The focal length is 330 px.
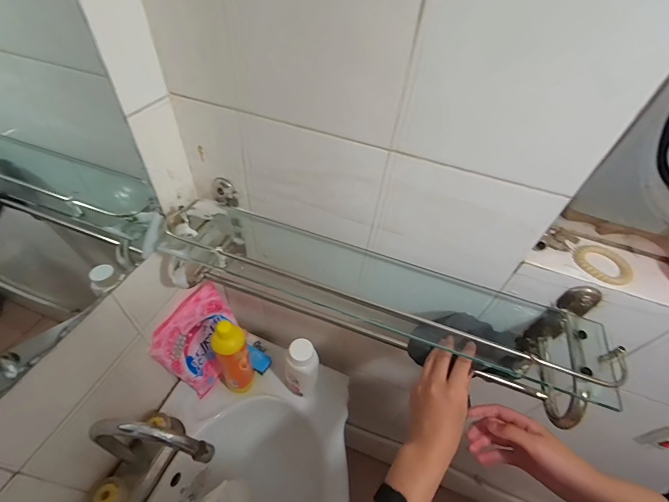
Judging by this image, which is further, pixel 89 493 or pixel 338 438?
pixel 338 438

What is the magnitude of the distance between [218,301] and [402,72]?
0.538m

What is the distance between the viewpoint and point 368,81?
0.346 m

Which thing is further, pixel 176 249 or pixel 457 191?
pixel 176 249

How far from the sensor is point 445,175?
0.377m

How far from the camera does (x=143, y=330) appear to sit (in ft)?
1.747

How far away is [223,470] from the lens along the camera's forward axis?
2.302ft

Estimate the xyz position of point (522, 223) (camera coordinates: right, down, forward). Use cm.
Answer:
(22.6, -3.3, 39.2)

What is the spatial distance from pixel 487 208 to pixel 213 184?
0.404 meters

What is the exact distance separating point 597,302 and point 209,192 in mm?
589

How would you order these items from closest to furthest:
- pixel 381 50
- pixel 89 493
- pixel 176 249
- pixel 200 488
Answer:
1. pixel 381 50
2. pixel 176 249
3. pixel 89 493
4. pixel 200 488

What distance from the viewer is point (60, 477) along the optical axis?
0.473 meters

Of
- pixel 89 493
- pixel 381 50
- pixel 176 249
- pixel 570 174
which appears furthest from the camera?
pixel 89 493

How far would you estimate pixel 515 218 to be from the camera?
389 mm

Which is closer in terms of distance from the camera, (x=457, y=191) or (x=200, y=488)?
(x=457, y=191)

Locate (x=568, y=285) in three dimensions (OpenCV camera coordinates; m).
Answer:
(0.305, 0.044, 0.424)

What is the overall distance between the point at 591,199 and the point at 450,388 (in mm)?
307

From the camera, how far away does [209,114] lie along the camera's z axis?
430 millimetres

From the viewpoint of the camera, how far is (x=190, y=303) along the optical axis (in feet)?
2.027

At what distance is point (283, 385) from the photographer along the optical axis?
73.5 centimetres

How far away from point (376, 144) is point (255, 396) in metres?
0.600

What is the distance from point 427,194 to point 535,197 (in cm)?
11.7

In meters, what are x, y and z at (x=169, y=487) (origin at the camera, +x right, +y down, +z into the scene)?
(-0.309, 0.443, 0.611)
